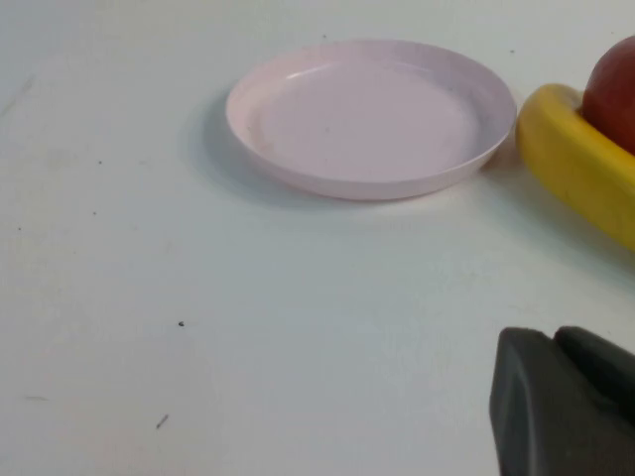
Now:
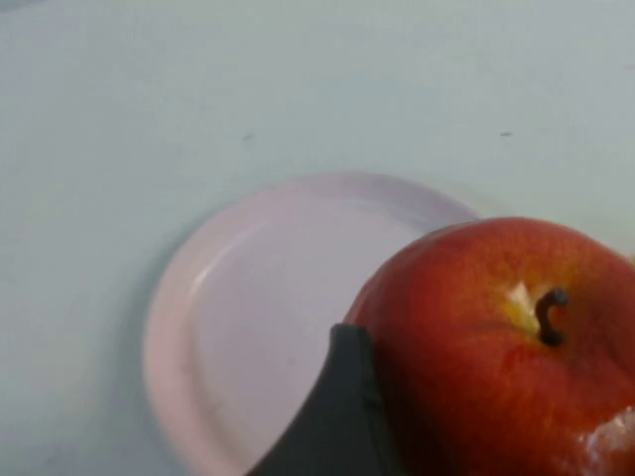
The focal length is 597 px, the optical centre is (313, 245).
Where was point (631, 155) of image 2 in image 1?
[600, 56]
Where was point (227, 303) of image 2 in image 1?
[289, 97]
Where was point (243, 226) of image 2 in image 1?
[309, 58]
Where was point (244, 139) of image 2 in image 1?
[315, 30]
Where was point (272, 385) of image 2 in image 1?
[315, 135]
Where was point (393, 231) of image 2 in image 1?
[419, 75]
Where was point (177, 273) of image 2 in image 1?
[257, 70]
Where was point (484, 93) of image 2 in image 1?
[499, 22]
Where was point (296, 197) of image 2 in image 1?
[350, 49]
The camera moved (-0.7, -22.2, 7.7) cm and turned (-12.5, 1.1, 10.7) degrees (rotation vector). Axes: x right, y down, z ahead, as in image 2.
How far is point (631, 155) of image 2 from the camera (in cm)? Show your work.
In image 1: (600, 56)
Lens distortion: small
With the camera's turn undone = (600, 56) rotated by (12.5, -1.1, -10.7) degrees = (560, -154)
Shift in y = -154 - 155 = -309 px
Pixels from centre = -154 - 245 = -399 px
Depth = (focal length × move down - pixels from centre × move ahead) / shift = (597 × (-22.2) - (-399) × 7.7) / (-309) = (-13253.4 - (-3072.3)) / (-309) = -10181.1 / (-309) = 32.9 cm
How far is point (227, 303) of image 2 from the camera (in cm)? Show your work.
In image 1: (289, 97)
Lens distortion: small
With the camera's turn undone = (289, 97) rotated by (12.5, -1.1, -10.7) degrees = (233, -42)
Shift in y = -42 - 303 = -345 px
Pixels from centre = -42 - 245 = -287 px
Depth = (focal length × move down - pixels from centre × move ahead) / shift = (597 × (-22.2) - (-287) × 7.7) / (-345) = (-13253.4 - (-2209.9)) / (-345) = -11043.5 / (-345) = 32.0 cm
